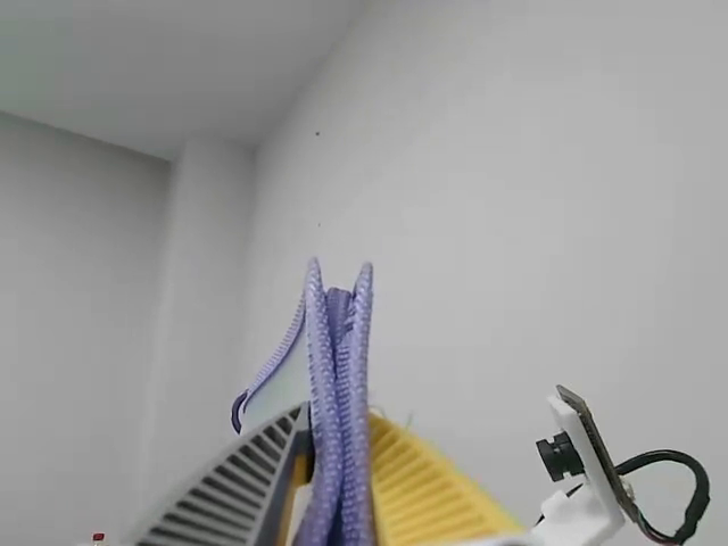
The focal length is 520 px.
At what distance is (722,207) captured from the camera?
0.406 metres

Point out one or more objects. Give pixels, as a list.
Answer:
- plain white wall [512,228]
